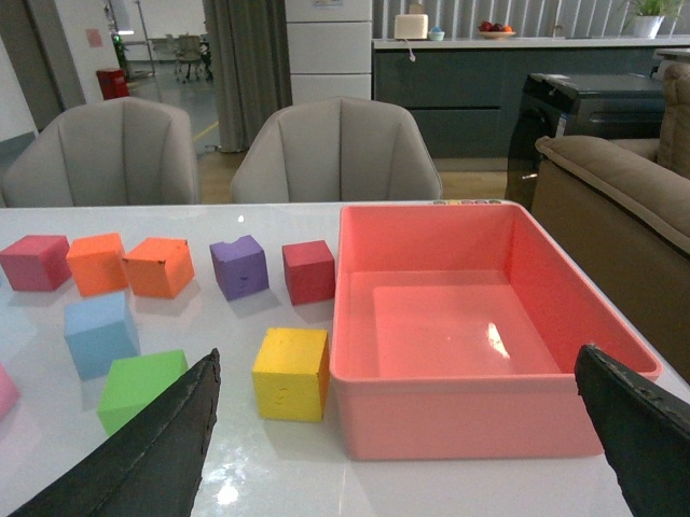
Operator: Reading across the image the way English is read, which one comes earlier, the purple cube at (x=240, y=269) or the pink cube at (x=35, y=263)?
Robot: The pink cube
Operator: Which sideways nudge to the purple cube at (x=240, y=269) is the risky one with the pink cube at (x=35, y=263) nearby, left or right from the camera's view?
Robot: Left
